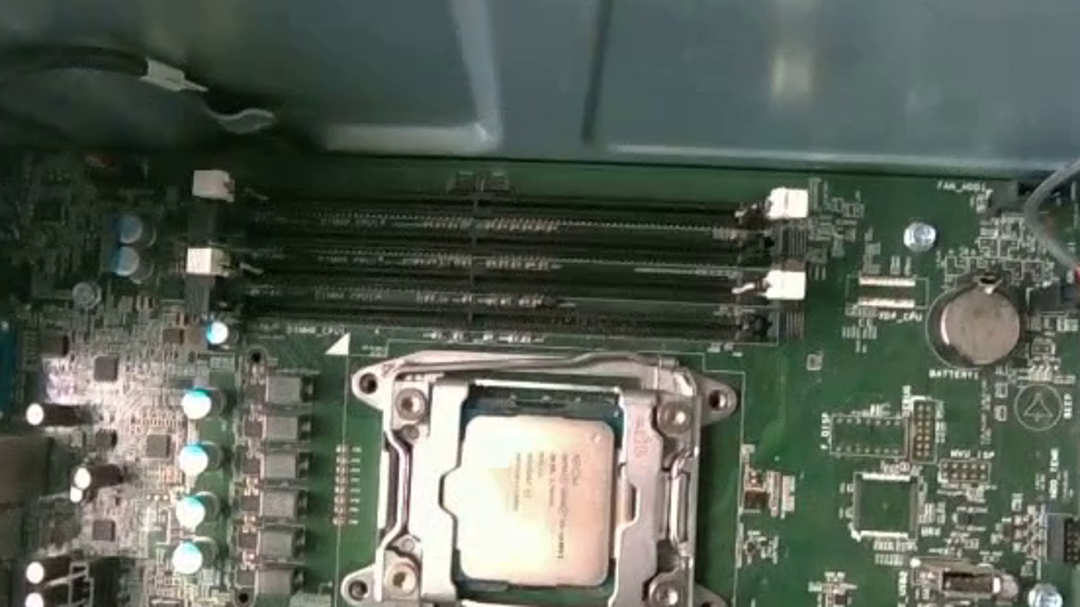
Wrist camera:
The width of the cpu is 45 mm.
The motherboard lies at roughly 206 mm from the camera.
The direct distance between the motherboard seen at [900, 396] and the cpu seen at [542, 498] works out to 99 mm.
